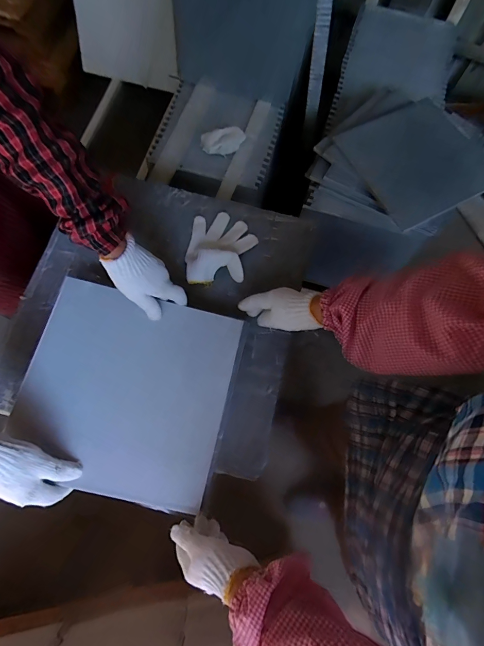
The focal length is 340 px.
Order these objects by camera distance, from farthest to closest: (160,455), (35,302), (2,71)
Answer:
(35,302) > (160,455) > (2,71)

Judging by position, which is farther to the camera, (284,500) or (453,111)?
(453,111)

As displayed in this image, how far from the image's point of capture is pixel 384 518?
1.535 ft

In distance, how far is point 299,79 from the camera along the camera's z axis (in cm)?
96.3

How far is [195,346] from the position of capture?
1.876ft

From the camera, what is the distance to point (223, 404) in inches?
22.28

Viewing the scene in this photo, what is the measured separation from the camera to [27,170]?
412 millimetres

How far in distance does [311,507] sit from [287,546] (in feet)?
0.451

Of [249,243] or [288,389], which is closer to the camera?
[249,243]

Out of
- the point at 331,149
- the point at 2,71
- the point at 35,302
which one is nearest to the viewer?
the point at 2,71

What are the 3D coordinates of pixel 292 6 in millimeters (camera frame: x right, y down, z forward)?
(125, -784, 845)

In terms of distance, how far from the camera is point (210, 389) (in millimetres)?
570

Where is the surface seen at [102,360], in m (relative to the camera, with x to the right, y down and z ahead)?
(-0.223, 0.060, 0.543)

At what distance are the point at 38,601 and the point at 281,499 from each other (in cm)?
92.8

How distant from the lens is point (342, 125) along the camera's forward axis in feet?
3.305

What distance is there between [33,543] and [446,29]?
7.861 ft

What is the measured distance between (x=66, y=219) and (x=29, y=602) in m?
1.416

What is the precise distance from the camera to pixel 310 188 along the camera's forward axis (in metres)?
0.919

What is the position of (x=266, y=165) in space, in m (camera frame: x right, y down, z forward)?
(0.070, -0.441, 0.954)

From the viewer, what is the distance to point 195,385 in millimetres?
569

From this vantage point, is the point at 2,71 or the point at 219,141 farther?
the point at 219,141

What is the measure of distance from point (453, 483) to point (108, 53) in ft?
6.439

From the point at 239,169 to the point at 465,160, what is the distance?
1.875 ft
